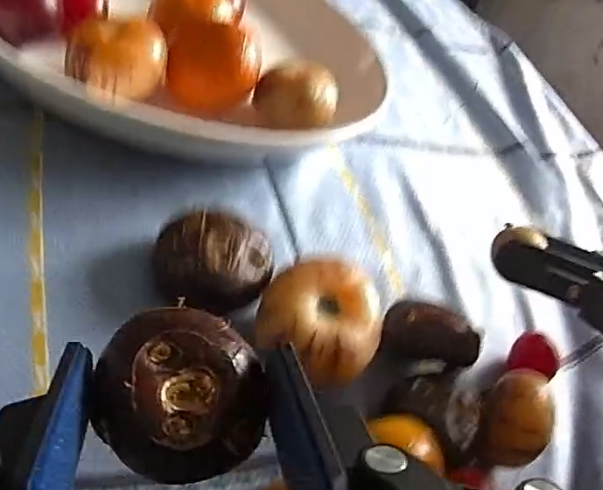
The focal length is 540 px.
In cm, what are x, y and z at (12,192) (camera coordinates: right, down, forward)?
(-11.0, -2.0, 18.4)

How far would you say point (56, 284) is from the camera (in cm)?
17.1

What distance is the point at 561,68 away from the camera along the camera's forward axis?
1479 mm

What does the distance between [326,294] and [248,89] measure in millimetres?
111

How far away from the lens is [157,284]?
0.188 meters

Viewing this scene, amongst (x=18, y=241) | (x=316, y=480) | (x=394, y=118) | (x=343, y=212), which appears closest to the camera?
(x=316, y=480)

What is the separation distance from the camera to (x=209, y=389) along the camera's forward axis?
104 millimetres

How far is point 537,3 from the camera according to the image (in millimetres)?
1477

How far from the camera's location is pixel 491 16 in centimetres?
161.4

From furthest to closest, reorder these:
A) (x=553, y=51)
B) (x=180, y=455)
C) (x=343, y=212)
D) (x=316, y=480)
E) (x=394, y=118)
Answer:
1. (x=553, y=51)
2. (x=394, y=118)
3. (x=343, y=212)
4. (x=180, y=455)
5. (x=316, y=480)

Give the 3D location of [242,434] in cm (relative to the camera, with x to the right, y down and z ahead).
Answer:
(-1.1, 3.9, 10.6)

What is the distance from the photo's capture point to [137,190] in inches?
8.42

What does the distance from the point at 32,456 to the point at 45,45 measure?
8.96 inches

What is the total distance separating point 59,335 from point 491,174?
0.310 metres

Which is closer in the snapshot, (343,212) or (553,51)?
(343,212)

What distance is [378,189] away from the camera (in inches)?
11.46

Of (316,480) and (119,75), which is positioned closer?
(316,480)

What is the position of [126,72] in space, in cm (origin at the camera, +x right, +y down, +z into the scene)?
(-7.0, -7.2, 20.5)

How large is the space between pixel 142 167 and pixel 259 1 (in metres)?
0.205

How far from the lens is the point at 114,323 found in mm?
173

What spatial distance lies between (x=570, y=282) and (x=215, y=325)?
15.8 cm

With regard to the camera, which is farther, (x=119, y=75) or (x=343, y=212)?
(x=343, y=212)
